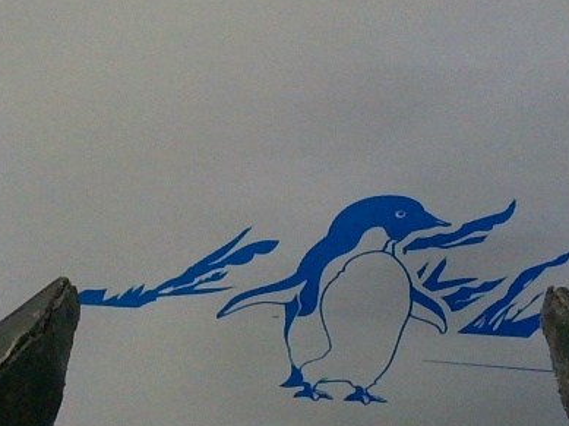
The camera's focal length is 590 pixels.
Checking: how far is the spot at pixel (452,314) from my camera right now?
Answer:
27.6 cm
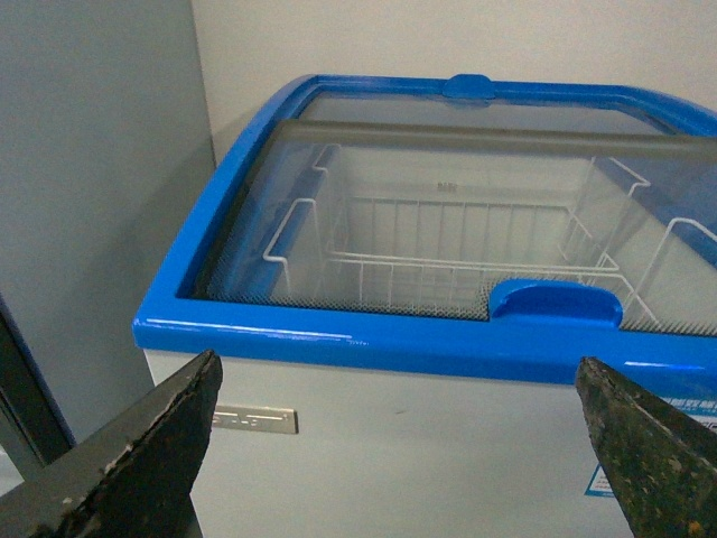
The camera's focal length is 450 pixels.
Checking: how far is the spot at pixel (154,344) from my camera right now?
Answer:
27.7 cm
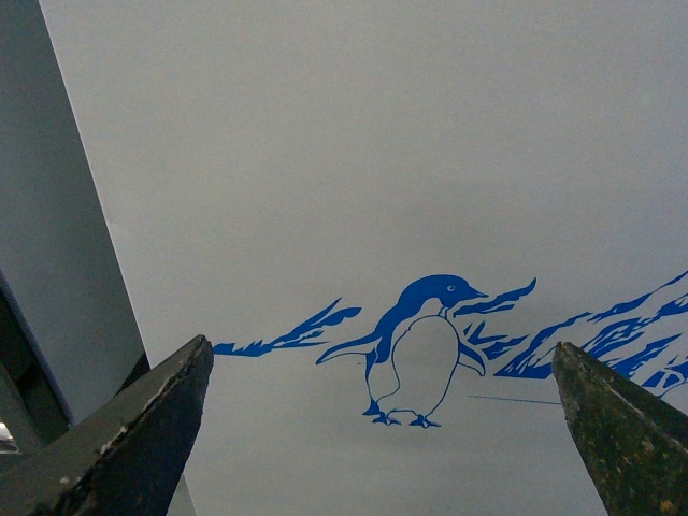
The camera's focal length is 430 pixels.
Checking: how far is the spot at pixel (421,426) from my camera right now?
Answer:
30.4 cm
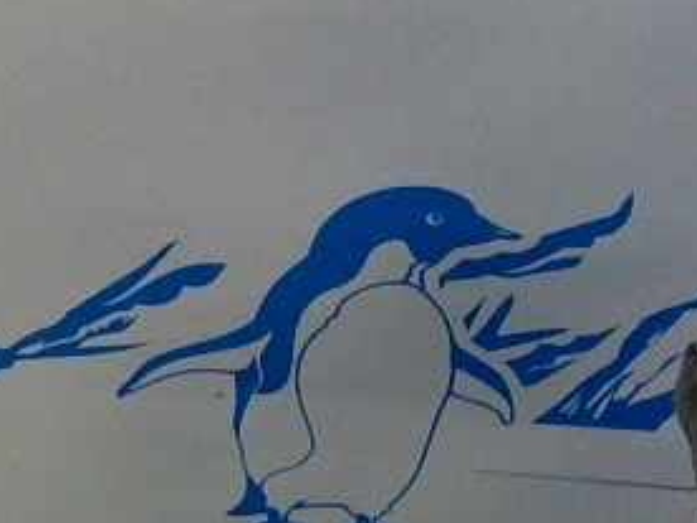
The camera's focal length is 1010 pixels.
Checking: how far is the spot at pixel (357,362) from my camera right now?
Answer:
27.8 cm
